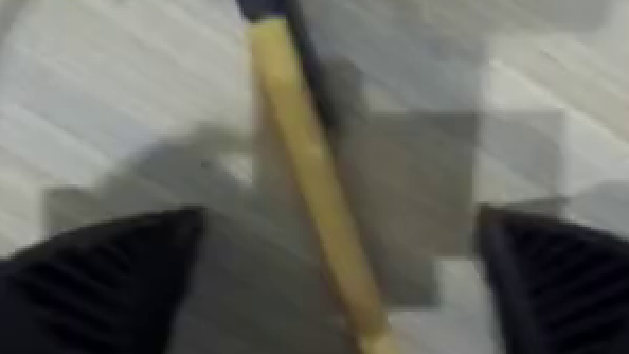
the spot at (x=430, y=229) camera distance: 210 mm
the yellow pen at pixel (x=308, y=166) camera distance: 197 mm
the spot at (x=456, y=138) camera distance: 202 mm
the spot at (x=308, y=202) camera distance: 201 mm
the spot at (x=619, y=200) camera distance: 208 mm
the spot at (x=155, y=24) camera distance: 192 mm
